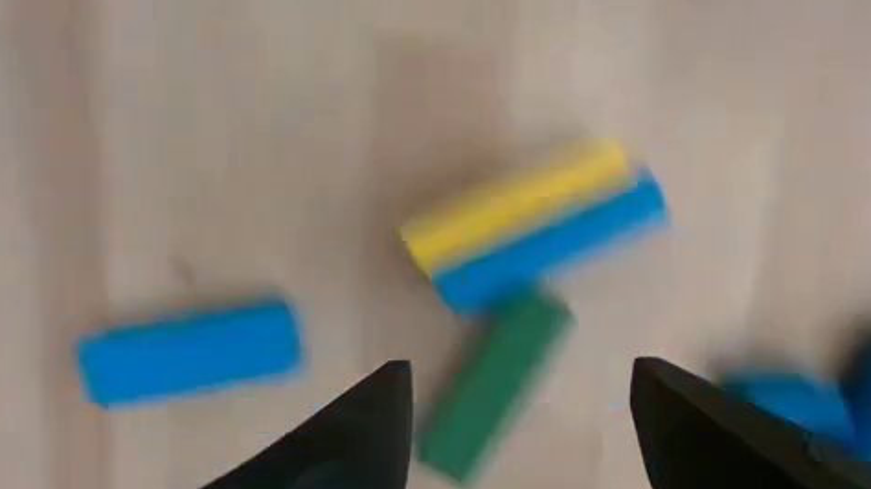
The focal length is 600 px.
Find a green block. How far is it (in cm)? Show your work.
Position in the image: (491, 383)
Endpoints: (435, 469), (545, 290)
Span in pixels = √((545 - 435)² + (469 - 290)²) = 210 px
True span ≈ 7.4 cm
Distance = focal length × true span / span in pixels = 600 × 7.4 / 210 = 21.1 cm
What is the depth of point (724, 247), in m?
0.21
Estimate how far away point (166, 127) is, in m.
0.21
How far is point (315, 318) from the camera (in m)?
0.22
